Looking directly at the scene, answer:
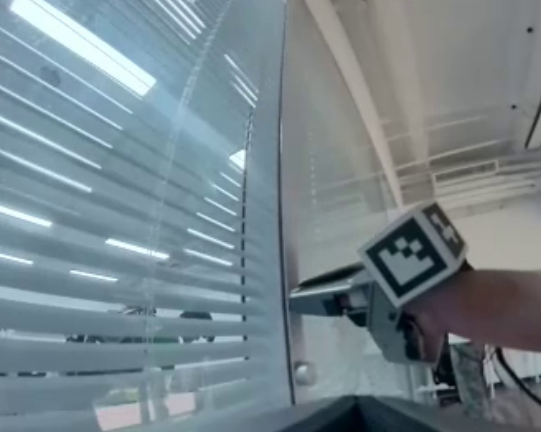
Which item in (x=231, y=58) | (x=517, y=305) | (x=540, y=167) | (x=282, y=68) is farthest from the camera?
(x=540, y=167)

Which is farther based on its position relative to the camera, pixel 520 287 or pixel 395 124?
pixel 395 124

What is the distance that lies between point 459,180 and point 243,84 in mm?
3216

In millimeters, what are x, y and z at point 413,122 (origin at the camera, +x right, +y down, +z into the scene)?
(1549, -1148, 2551)

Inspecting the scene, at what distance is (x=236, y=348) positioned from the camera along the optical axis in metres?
0.237

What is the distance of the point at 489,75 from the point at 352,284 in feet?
9.707

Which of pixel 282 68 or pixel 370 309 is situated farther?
pixel 282 68

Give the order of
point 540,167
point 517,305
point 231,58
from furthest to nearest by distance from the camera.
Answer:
point 540,167 > point 231,58 > point 517,305

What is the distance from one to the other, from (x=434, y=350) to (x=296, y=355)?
171 mm

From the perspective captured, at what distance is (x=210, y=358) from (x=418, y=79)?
283.1cm

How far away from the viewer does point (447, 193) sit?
2650 millimetres

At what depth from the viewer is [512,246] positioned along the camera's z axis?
2.106 metres

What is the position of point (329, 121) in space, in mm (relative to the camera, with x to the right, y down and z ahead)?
(170, -301, 769)

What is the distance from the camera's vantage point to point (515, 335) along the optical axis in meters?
0.128

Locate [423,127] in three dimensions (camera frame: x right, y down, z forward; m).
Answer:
(1.695, -1.122, 2.566)

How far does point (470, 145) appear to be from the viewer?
8.389 feet

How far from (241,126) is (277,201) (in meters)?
0.122

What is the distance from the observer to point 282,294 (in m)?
0.320

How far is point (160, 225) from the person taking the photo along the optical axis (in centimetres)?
22.6

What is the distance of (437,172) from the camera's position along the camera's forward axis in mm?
2792

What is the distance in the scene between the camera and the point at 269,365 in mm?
257

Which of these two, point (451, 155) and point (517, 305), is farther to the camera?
point (451, 155)

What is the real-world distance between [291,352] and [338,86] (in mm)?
1100
